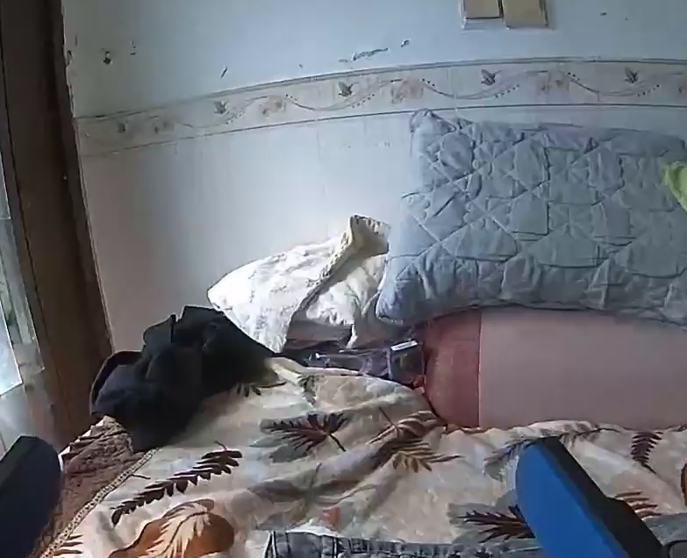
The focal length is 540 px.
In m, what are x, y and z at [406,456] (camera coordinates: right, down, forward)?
(0.103, 0.278, 0.811)

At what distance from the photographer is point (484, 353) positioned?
0.848 metres

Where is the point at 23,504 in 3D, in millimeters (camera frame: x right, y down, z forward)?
(-61, 44, 84)

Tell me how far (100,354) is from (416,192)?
2.970 ft

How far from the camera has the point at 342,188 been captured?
45.29 inches

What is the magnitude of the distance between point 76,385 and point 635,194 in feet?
4.312

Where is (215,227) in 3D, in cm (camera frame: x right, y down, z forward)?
(-30.4, -12.3, 125.4)

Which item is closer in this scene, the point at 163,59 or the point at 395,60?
the point at 395,60

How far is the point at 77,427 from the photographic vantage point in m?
1.202

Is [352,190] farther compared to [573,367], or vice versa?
[352,190]

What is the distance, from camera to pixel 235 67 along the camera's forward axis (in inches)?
45.92

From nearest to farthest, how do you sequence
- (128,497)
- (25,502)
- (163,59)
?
1. (25,502)
2. (128,497)
3. (163,59)

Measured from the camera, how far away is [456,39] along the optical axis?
102.4 centimetres

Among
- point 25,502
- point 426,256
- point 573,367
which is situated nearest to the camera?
point 25,502

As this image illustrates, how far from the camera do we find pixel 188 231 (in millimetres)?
1274

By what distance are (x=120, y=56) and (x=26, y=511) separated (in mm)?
1409

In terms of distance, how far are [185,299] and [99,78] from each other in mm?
645

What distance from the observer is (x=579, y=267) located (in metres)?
0.800

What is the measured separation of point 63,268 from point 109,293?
0.612ft

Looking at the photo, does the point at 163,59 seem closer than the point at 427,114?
No

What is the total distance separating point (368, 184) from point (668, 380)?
2.322ft

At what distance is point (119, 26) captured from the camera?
4.006ft

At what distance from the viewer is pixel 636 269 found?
0.763 meters
